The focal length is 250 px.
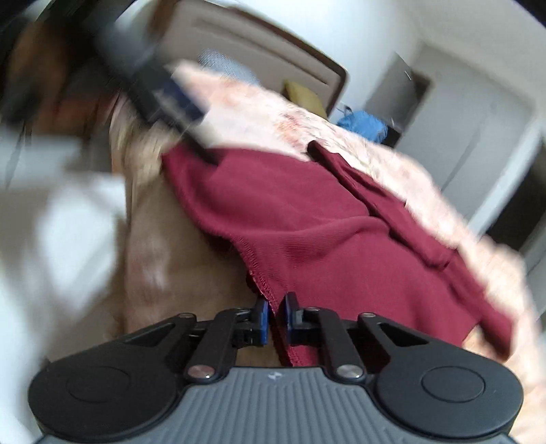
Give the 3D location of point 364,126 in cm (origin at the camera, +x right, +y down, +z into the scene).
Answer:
(102.7, -127.4, 256.5)

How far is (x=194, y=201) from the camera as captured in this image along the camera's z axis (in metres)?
0.198

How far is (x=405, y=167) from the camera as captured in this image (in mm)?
1445

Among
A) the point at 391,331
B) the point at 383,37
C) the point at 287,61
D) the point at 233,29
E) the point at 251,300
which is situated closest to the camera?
the point at 391,331

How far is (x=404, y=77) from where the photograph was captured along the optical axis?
2.608 m

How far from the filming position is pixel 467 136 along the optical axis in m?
2.098

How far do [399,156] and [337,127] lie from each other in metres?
0.550

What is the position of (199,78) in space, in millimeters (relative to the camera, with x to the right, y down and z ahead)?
(-232, -488, 637)

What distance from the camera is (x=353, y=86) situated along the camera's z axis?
2426 millimetres

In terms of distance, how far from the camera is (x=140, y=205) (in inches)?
8.42

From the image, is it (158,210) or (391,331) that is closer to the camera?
(391,331)

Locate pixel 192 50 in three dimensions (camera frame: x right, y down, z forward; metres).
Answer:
(-0.525, -1.195, 1.218)

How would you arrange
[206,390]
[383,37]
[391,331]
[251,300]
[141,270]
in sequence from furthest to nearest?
[383,37] → [141,270] → [251,300] → [391,331] → [206,390]

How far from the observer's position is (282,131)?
1.597 feet

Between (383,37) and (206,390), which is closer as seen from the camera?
(206,390)

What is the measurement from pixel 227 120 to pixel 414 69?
3508 mm

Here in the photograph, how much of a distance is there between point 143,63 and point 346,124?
2944mm

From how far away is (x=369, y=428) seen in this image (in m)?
0.039

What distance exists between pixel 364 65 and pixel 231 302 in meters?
3.089

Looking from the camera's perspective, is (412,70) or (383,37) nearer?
(383,37)

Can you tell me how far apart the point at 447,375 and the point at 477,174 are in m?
3.095

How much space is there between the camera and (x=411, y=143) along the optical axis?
8.652ft

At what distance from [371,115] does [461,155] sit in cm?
118.0
